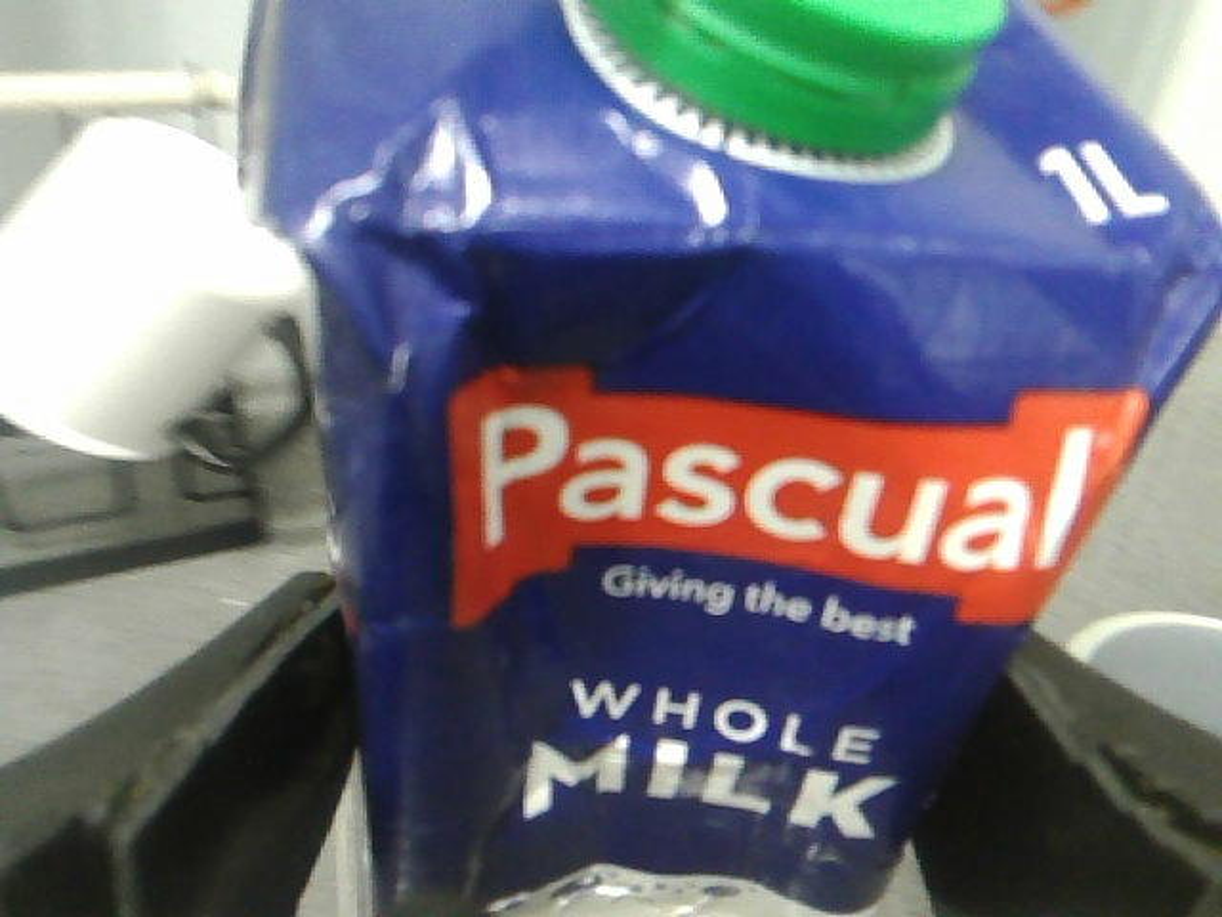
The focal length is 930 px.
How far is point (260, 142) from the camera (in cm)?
5.8
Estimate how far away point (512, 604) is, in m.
0.07
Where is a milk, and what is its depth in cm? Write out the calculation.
Location: (745, 575)
Opposite edges: (325, 458), (1135, 458)
Span in pixels = 1135 - 325 = 810 px
Actual span ~ 5.4 cm
Depth = focal length * actual span / span in pixels = 930 * 5.4 / 810 = 6.2 cm
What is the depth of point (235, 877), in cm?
8.0
